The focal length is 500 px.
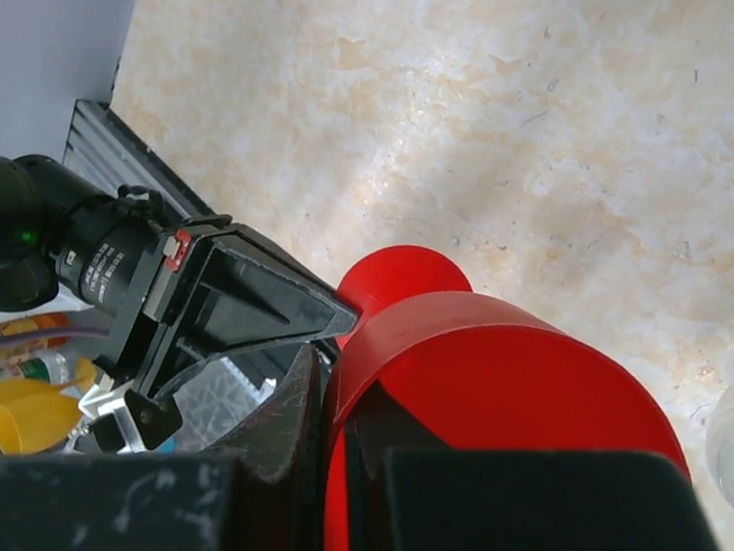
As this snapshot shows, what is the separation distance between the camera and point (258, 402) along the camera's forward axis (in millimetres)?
618

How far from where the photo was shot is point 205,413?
0.681 metres

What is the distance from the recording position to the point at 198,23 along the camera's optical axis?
566 mm

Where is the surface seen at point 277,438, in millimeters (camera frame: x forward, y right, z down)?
(79, -15, 27)

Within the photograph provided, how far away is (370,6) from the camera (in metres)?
0.452

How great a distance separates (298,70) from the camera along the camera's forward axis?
1.657 ft

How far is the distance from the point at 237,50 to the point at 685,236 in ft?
1.532

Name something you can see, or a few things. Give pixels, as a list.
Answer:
- red wine glass (518, 374)

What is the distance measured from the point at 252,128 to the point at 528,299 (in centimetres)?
34.6

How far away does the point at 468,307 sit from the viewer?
125 mm

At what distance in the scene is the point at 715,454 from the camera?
0.263 metres

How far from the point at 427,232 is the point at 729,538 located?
335 mm

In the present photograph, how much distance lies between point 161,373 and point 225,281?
0.197ft

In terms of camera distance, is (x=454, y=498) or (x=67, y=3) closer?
(x=454, y=498)

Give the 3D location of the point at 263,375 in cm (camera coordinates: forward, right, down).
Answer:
(60.3, -12.7, 12.3)

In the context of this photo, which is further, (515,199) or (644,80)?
(515,199)

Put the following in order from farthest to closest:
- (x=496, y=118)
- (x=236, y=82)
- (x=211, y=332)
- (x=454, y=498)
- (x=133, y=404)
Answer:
(x=236, y=82) > (x=496, y=118) > (x=133, y=404) > (x=211, y=332) > (x=454, y=498)

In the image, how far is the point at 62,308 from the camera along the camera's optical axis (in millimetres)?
584
